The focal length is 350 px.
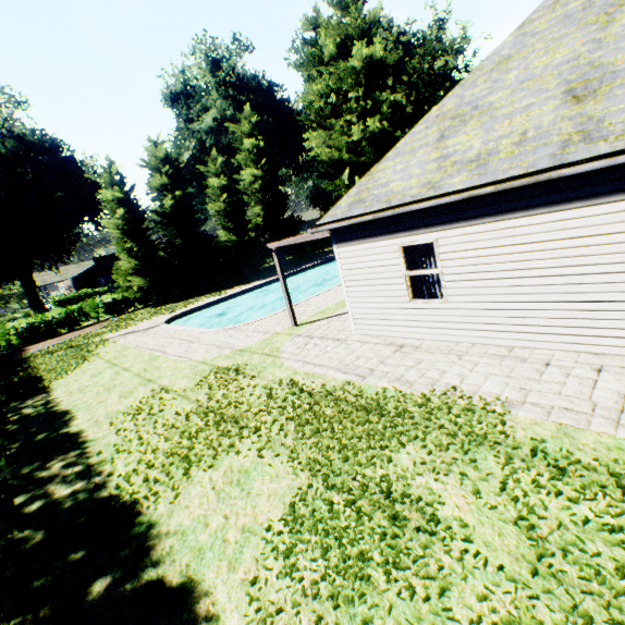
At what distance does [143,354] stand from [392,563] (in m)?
13.6

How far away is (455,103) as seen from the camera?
8550mm

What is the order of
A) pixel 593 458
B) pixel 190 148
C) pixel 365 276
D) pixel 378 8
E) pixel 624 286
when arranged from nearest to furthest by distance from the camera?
pixel 593 458
pixel 624 286
pixel 365 276
pixel 378 8
pixel 190 148

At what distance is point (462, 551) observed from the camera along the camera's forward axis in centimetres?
362

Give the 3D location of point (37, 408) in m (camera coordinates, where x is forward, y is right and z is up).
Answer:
(11.18, -8.86, -3.08)

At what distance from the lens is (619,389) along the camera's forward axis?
5.43 m

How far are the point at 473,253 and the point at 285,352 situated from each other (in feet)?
19.2

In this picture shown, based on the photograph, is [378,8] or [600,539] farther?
[378,8]

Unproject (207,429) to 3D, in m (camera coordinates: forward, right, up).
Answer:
(7.25, -2.18, -2.40)

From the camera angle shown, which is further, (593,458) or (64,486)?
(64,486)

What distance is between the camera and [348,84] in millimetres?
32666

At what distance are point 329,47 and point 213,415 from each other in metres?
37.4

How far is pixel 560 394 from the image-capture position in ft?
18.5

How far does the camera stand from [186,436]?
7116 mm

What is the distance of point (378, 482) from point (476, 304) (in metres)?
4.72

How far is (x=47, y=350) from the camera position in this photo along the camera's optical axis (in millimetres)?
20908

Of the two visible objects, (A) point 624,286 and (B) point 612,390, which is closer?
(B) point 612,390

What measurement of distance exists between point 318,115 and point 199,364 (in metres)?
33.2

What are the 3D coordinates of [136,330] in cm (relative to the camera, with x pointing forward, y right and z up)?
(2060, -1048, -103)

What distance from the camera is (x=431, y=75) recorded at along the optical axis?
3249 cm

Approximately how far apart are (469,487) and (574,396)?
255 cm

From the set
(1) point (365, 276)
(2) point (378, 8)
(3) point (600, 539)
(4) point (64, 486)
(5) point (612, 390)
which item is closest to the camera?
(3) point (600, 539)

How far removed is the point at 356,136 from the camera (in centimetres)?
3351
